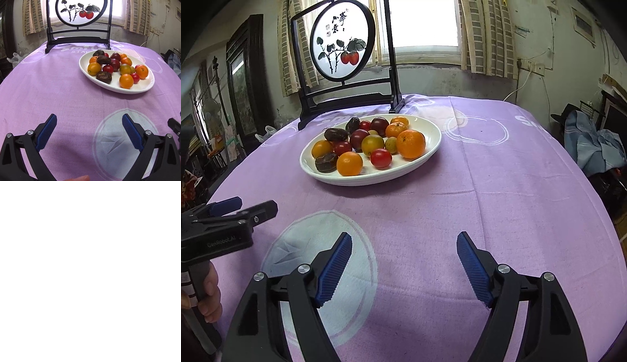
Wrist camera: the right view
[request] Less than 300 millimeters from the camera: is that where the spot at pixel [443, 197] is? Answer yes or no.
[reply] Yes.
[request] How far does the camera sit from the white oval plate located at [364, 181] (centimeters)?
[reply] Roughly 20.5 centimeters.
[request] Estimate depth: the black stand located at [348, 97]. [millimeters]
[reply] Roughly 489 millimeters.
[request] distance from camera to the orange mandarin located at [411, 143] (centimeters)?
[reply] Roughly 24.4 centimeters.
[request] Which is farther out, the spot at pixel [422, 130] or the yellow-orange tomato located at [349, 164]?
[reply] The spot at pixel [422, 130].
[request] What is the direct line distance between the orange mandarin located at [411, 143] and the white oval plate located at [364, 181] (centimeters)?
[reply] Roughly 9.0 centimeters.
